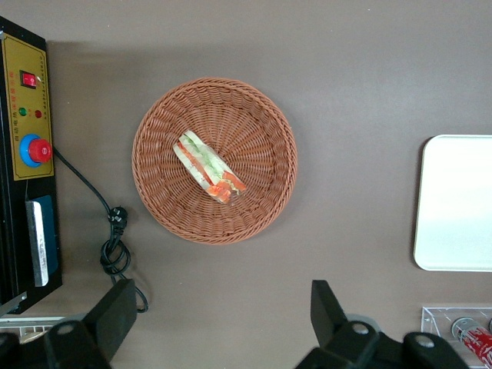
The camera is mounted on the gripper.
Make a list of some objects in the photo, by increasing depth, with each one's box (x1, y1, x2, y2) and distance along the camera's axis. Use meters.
- wrapped sandwich: [173, 131, 246, 204], 0.481 m
- black yellow control box: [0, 17, 62, 313], 0.515 m
- round wicker basket: [132, 78, 297, 244], 0.552 m
- white rectangular tray: [414, 135, 492, 271], 0.576 m
- red soda can: [451, 317, 492, 369], 0.583 m
- clear plastic container: [421, 307, 492, 368], 0.607 m

